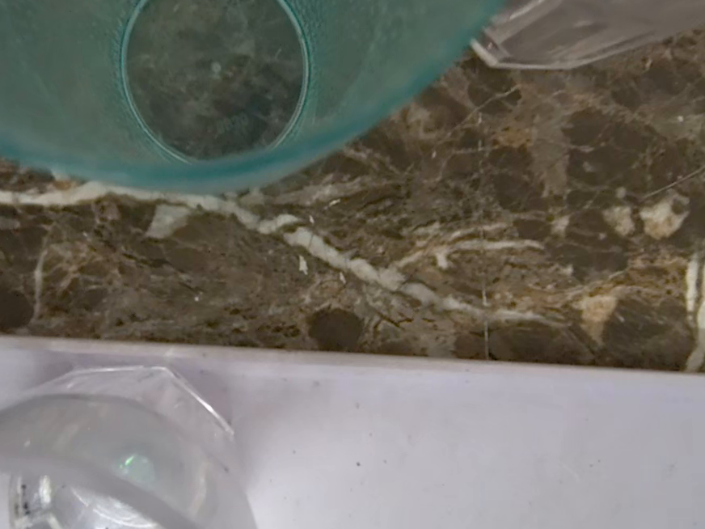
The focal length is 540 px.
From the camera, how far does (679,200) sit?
0.186 m

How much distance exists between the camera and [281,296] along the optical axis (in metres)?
0.162

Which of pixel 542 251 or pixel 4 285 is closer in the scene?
pixel 4 285

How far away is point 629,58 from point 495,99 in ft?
0.147

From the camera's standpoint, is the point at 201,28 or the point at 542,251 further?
the point at 542,251

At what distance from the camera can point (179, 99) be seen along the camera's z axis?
0.151m

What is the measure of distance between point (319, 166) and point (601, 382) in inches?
4.28

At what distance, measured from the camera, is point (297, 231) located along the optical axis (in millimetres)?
162

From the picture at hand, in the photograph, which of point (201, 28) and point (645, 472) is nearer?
point (201, 28)

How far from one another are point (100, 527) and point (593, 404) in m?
0.155

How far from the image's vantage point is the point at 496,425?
0.569ft

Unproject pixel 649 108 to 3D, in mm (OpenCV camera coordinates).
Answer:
(92, -45, 183)

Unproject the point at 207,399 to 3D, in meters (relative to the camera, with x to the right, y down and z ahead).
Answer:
(-0.043, 0.037, 0.155)

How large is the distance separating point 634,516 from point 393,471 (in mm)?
83

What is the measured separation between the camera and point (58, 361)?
0.479ft

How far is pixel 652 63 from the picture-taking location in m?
0.182

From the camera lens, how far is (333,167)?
0.163 m

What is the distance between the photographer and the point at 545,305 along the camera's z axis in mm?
179

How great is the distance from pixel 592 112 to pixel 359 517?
13.8 cm

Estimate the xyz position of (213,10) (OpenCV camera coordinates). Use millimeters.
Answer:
(-40, -66, 152)

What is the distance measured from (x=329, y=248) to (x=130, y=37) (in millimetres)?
78
